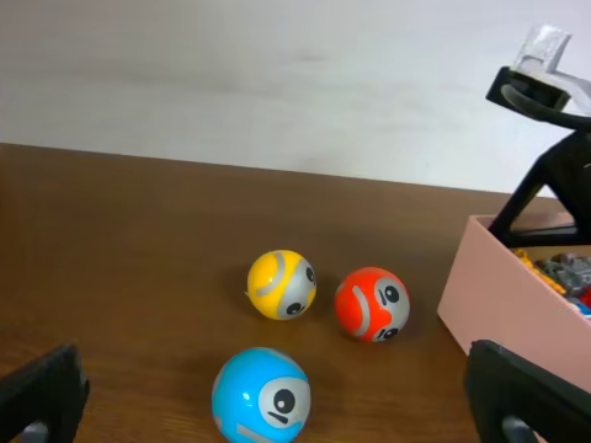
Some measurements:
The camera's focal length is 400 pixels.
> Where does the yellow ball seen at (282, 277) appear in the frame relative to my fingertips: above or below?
above
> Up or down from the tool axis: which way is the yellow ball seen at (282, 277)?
down
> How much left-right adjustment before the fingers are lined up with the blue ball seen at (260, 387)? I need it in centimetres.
1 centimetre to the left
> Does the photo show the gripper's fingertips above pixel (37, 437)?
yes
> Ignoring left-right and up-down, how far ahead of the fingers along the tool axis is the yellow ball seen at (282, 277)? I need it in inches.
8 inches
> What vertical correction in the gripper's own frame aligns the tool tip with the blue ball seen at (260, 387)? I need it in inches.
4 inches down
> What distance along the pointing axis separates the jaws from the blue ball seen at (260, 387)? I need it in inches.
3 inches
